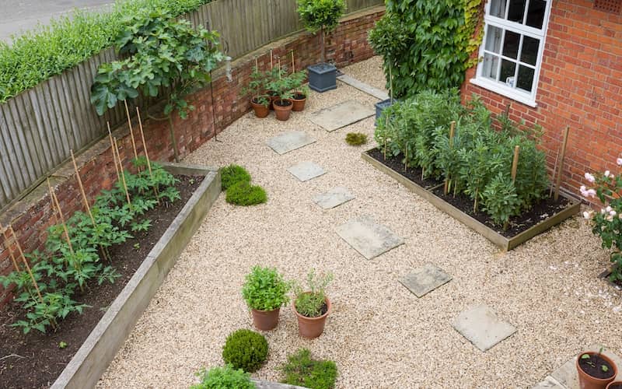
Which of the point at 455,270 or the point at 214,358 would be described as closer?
the point at 214,358

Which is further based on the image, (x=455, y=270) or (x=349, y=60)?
(x=349, y=60)

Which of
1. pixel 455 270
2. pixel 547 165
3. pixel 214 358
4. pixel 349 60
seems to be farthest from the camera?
pixel 349 60

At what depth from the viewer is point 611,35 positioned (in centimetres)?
650

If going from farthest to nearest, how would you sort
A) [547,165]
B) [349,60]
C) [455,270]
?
[349,60] → [547,165] → [455,270]

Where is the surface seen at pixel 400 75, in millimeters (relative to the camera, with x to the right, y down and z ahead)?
(1487, -1963, 9352)

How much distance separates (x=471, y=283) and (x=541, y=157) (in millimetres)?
1929

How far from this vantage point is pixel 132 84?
6.93 meters

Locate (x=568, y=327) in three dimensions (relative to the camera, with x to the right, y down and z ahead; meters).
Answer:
(2.59, 1.34, 5.67)

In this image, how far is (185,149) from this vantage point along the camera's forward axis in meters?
8.81

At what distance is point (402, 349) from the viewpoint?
5.49 meters

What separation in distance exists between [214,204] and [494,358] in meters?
4.13

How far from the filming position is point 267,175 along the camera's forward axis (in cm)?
838

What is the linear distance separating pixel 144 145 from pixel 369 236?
3.07 m

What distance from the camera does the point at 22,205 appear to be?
5879 millimetres

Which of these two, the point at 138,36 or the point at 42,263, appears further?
the point at 138,36

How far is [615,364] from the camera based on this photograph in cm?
509

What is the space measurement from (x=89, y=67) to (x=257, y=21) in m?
4.12

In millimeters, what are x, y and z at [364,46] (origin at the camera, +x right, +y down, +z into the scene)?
(1174, -3265, 12453)

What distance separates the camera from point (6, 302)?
559 cm

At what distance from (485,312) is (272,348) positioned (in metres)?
2.24

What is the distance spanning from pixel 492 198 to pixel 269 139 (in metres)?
4.02

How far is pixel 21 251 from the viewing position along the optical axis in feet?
17.5
